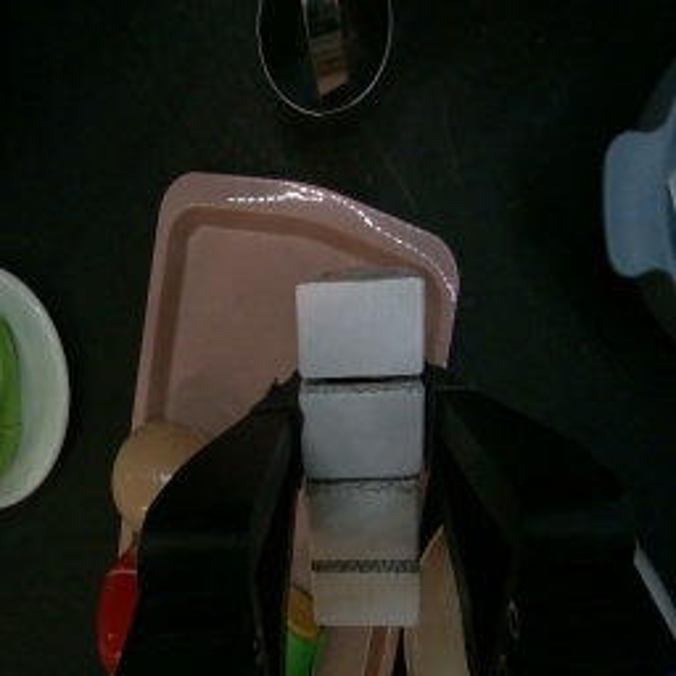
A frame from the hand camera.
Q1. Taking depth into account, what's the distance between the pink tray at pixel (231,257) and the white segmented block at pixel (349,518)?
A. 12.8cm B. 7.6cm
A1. A

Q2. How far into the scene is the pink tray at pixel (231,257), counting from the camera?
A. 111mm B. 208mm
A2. B

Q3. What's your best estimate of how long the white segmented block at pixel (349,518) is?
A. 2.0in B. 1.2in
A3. B

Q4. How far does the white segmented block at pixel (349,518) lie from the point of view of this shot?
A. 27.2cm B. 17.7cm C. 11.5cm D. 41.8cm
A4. C

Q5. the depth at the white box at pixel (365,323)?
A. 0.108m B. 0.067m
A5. A

